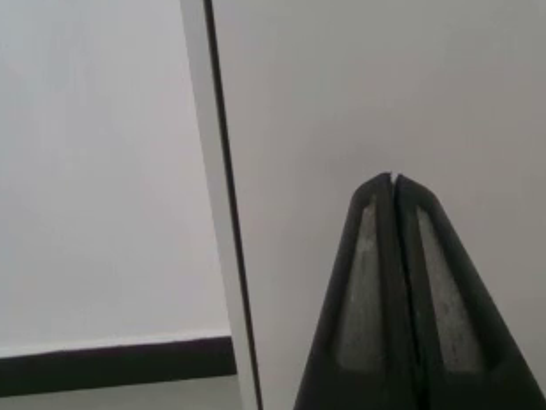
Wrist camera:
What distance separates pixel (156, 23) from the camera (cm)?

48.6

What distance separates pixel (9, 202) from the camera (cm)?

57.9

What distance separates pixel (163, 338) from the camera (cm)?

69.5

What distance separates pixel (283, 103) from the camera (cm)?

25.7

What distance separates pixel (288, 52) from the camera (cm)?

24.4

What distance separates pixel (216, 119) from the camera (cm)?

25.8

